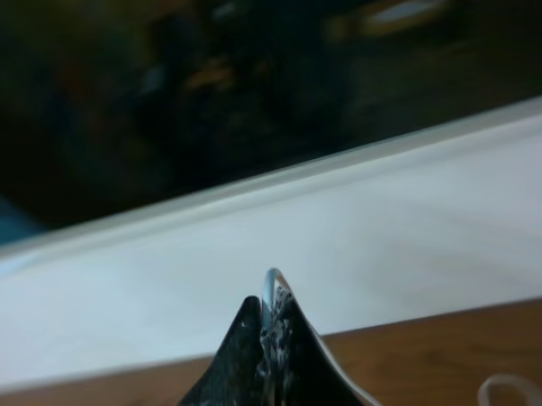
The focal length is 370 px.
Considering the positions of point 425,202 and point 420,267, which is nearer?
point 425,202

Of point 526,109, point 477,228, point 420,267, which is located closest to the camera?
point 526,109

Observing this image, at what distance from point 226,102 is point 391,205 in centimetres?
37.4

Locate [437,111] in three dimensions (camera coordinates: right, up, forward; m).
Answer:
(0.275, 0.152, 0.610)

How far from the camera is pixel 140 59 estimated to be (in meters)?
0.697

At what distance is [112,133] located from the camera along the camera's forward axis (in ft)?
2.569

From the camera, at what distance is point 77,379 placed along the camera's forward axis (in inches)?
34.94

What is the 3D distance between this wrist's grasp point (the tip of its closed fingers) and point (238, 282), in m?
0.602

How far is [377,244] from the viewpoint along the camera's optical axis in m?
0.625

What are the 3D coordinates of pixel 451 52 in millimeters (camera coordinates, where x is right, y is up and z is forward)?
(276, 232, 566)

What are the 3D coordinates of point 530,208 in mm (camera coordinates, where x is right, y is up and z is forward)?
(404, -8, 579)

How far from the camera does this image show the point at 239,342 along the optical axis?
7.0cm

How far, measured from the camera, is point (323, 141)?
2.249 feet

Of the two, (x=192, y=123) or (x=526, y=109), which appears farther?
(x=192, y=123)

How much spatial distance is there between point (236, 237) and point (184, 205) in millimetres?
104

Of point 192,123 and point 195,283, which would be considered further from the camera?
point 192,123

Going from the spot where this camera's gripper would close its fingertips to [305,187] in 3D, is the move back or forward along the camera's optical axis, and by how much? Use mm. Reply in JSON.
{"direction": "forward", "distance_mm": 484}

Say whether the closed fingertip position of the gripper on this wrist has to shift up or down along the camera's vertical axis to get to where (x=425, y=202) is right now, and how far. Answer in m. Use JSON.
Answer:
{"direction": "up", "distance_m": 0.035}

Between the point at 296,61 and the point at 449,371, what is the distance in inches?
23.68

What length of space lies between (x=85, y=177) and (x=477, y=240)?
2.677ft

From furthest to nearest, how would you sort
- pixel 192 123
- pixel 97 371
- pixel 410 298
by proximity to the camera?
pixel 97 371, pixel 192 123, pixel 410 298

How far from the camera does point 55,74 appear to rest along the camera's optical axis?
0.728 m

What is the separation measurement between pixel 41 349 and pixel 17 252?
0.281 meters

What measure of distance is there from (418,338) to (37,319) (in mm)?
785

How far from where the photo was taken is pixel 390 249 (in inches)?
24.82

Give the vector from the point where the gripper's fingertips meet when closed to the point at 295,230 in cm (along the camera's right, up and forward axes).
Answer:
(4.3, -1.2, 52.1)

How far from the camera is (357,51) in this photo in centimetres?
59.6
